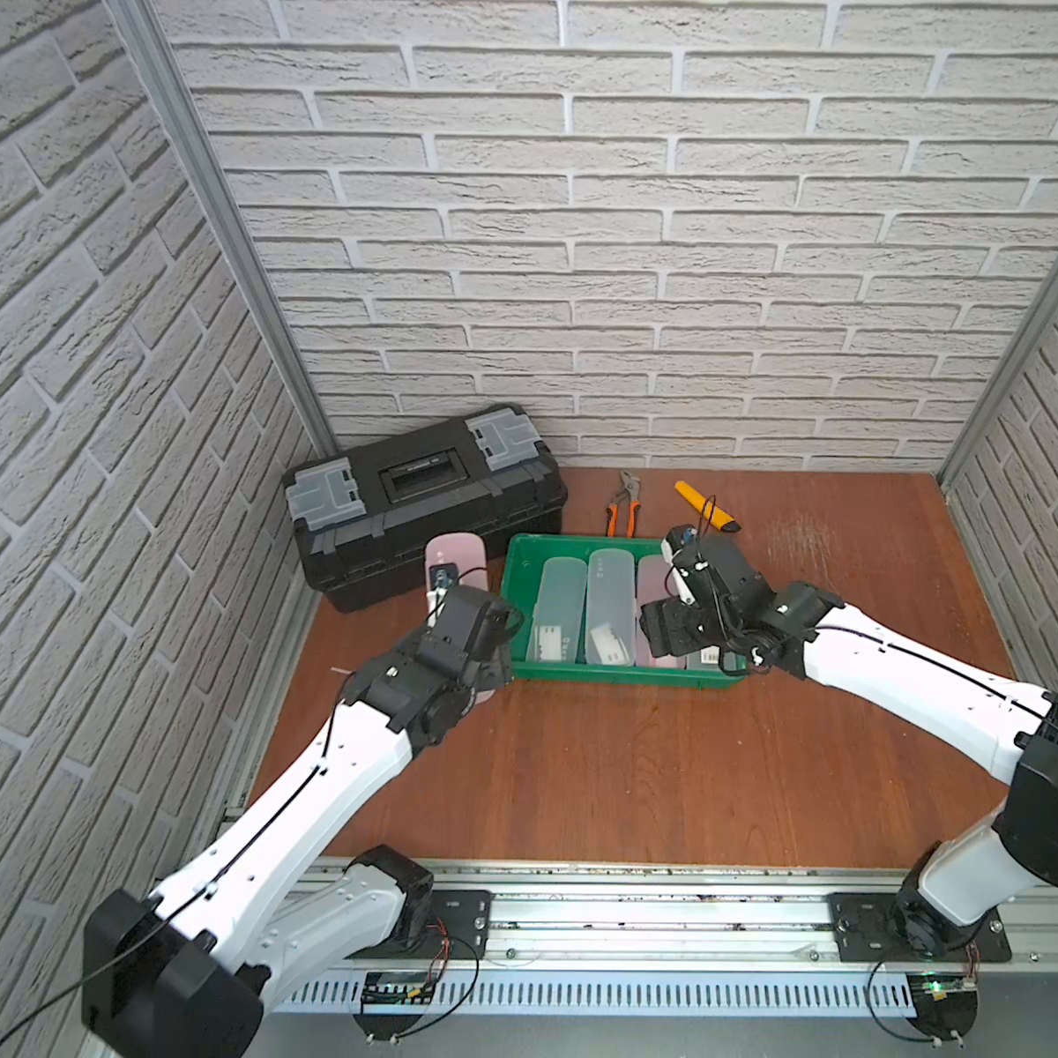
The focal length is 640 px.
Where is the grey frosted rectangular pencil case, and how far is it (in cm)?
(710, 656), 92.7 cm
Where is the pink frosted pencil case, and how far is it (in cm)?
(468, 552), 83.0 cm
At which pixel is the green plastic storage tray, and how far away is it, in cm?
(522, 555), 106.9 cm
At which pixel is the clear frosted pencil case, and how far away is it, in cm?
(554, 637), 98.5 cm
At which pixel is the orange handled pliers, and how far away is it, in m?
(632, 484), 1.205 m
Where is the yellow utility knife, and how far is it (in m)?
(719, 517), 1.154 m
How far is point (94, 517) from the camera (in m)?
0.670
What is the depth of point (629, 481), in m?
1.210
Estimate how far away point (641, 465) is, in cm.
126.0
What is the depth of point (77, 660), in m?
0.656
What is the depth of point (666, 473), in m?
1.242
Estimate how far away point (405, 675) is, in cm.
54.4
